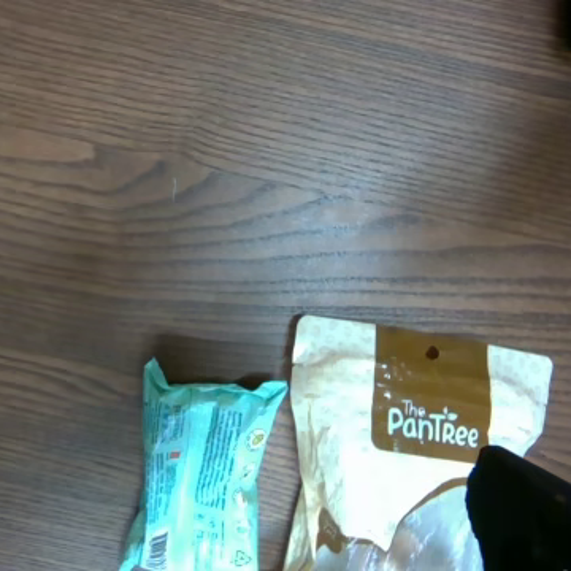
> Sweeping a sheet leftward across the whole view, which ends up covered last: the PanTree pouch at 411,397 or the green packet at 206,421?
the green packet
> If I flick the PanTree pouch at 411,397 sideways toward whichever left-or-right border of the image is closest, does it go right or left?
right
